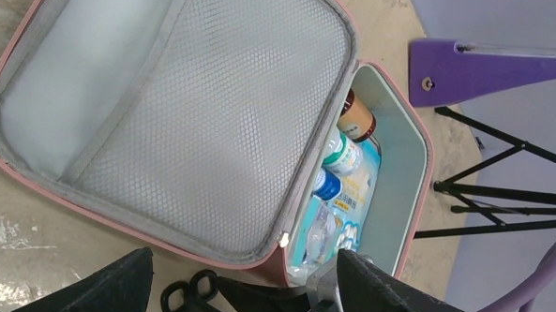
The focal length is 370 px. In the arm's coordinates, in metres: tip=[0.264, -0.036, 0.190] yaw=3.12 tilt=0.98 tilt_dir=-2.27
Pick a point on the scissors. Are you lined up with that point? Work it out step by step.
Scissors: at (189, 289)
Spot straight below the gripper: (112, 208)
Offset right in the picture ≈ 0.086 m
Offset up in the picture ≈ -0.095 m
Picture right, in the arm's axes = (cos(yaw), sin(yaw)) = (cos(3.12), sin(3.12)) = (-1.000, 0.022)
Picture up, in the arm's axes = (-sin(yaw), cos(yaw)) = (-0.022, -1.000)
Move = offset right × picture right + offset up × picture up = 0.086 × (-1.000, 0.022) + (-0.095) × (-0.022, -1.000) = (-0.084, 0.097) m
Target = tip + move = (0.264, -0.036) + (-0.084, 0.097) = (0.180, 0.061) m
Length of the move = √((-0.084)² + 0.097²) = 0.128 m
Lined up (within 0.02 m)? 0.128 ≥ 0.02, so no
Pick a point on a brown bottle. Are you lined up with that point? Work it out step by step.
Brown bottle: at (356, 123)
Spot straight below the gripper: (112, 208)
Offset right in the picture ≈ 0.286 m
Offset up in the picture ≈ 0.067 m
Picture right, in the arm's axes = (cos(yaw), sin(yaw)) = (cos(3.12), sin(3.12)) = (-1.000, 0.022)
Picture up, in the arm's axes = (-sin(yaw), cos(yaw)) = (-0.022, -1.000)
Move = offset right × picture right + offset up × picture up = 0.286 × (-1.000, 0.022) + 0.067 × (-0.022, -1.000) = (-0.287, -0.061) m
Target = tip + move = (0.264, -0.036) + (-0.287, -0.061) = (-0.023, -0.097) m
Length of the move = √((-0.287)² + (-0.061)²) = 0.293 m
Lined up (within 0.02 m)? 0.293 ≥ 0.02, so no
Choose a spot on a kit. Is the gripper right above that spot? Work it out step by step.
Kit: at (165, 99)
Spot straight below the gripper: (112, 208)
Offset right in the picture ≈ 0.038 m
Offset up in the picture ≈ 0.074 m
Picture right, in the arm's axes = (cos(yaw), sin(yaw)) = (cos(3.12), sin(3.12)) = (-1.000, 0.022)
Picture up, in the arm's axes = (-sin(yaw), cos(yaw)) = (-0.022, -1.000)
Move = offset right × picture right + offset up × picture up = 0.038 × (-1.000, 0.022) + 0.074 × (-0.022, -1.000) = (-0.040, -0.073) m
Target = tip + move = (0.264, -0.036) + (-0.040, -0.073) = (0.224, -0.109) m
Length of the move = √((-0.040)² + (-0.073)²) = 0.083 m
Lined up (within 0.02 m)? 0.083 ≥ 0.02, so no
